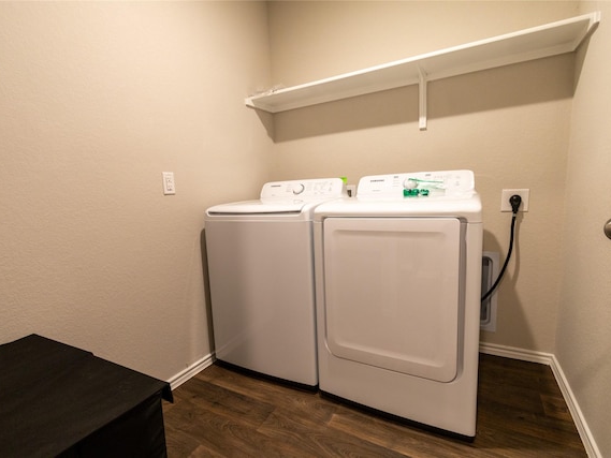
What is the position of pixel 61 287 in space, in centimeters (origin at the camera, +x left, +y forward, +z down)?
(91, 116, 22)

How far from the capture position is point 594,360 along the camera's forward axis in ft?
3.79

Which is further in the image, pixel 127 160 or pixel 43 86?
pixel 127 160

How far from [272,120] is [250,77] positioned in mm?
330

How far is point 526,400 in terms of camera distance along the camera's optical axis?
1445mm

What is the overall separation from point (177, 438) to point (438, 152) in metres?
1.90

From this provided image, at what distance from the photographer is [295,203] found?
1591 mm

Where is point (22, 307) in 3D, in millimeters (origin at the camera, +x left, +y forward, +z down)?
(969, 1051, 267)

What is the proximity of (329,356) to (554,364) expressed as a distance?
120 cm

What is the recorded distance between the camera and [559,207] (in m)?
1.61

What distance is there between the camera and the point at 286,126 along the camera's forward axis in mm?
2294

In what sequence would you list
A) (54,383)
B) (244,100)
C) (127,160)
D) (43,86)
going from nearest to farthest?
(54,383) < (43,86) < (127,160) < (244,100)

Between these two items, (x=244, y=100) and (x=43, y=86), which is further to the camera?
(x=244, y=100)

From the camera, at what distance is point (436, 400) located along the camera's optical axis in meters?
1.24

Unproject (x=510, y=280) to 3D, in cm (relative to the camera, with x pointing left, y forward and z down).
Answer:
(-112, 176, 28)

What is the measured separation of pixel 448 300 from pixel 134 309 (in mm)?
1331

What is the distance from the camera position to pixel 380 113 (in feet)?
6.38

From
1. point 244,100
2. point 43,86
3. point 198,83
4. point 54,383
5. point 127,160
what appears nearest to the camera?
point 54,383

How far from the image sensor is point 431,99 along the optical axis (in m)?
1.80

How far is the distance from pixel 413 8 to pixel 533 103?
0.83 meters

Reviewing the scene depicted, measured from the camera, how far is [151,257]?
1.49 meters

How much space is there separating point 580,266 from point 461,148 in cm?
79

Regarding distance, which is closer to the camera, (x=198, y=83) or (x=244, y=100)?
(x=198, y=83)
